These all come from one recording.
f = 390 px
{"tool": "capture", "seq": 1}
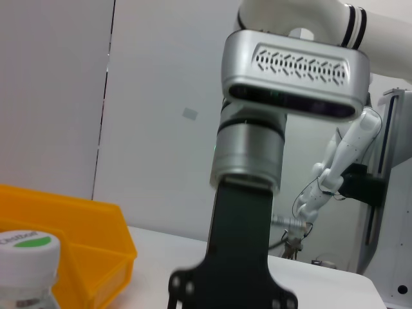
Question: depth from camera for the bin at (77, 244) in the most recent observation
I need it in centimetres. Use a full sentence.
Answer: The bin at (77, 244) in the most recent observation lies at roughly 52.4 centimetres from the camera.

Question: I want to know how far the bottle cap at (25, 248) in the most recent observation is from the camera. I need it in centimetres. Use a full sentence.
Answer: The bottle cap at (25, 248) in the most recent observation sits 17.8 centimetres from the camera.

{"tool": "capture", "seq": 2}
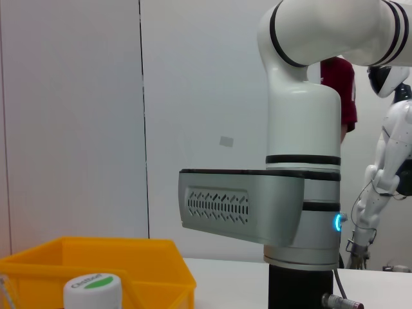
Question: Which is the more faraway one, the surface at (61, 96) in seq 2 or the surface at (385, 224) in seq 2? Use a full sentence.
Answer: Measured from the camera, the farther of the surface at (61, 96) in seq 2 and the surface at (385, 224) in seq 2 is the surface at (385, 224) in seq 2.

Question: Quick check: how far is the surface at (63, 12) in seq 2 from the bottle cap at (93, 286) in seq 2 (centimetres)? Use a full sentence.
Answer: Taking depth into account, the surface at (63, 12) in seq 2 and the bottle cap at (93, 286) in seq 2 are 58.3 centimetres apart.

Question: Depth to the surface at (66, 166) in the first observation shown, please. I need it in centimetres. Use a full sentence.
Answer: The scene depth at the surface at (66, 166) in the first observation shown is 77.3 centimetres.

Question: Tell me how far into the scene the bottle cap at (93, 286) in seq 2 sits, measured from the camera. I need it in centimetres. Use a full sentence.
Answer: From where the picture was taken, the bottle cap at (93, 286) in seq 2 is about 22.0 centimetres away.

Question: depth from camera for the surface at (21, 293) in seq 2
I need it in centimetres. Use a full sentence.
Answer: The depth of the surface at (21, 293) in seq 2 is 47.4 centimetres.

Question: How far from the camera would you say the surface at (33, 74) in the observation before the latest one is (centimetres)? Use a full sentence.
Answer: The surface at (33, 74) in the observation before the latest one has a depth from the camera of 63.9 centimetres.

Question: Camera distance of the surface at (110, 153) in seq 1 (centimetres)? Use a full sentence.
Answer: The distance from the camera to the surface at (110, 153) in seq 1 is 86.8 centimetres.

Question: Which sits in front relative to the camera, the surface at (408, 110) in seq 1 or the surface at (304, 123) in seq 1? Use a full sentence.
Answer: Weighing the surface at (408, 110) in seq 1 against the surface at (304, 123) in seq 1 for camera distance, the nearer is the surface at (408, 110) in seq 1.

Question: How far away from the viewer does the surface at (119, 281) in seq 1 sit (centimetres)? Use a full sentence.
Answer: The estimated depth of the surface at (119, 281) in seq 1 from the camera is 48.1 centimetres.

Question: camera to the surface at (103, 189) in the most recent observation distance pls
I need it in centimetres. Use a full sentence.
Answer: The scene depth at the surface at (103, 189) in the most recent observation is 76.8 centimetres.

